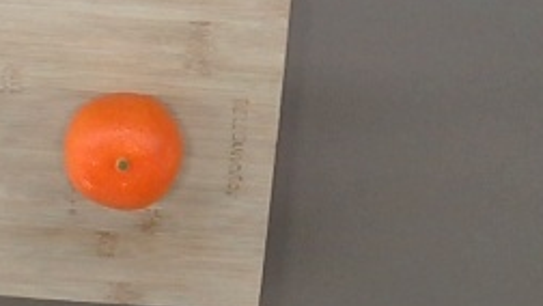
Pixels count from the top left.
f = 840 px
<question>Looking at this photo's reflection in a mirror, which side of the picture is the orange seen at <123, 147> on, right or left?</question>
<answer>right</answer>
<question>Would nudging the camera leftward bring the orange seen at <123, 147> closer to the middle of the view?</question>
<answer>yes</answer>
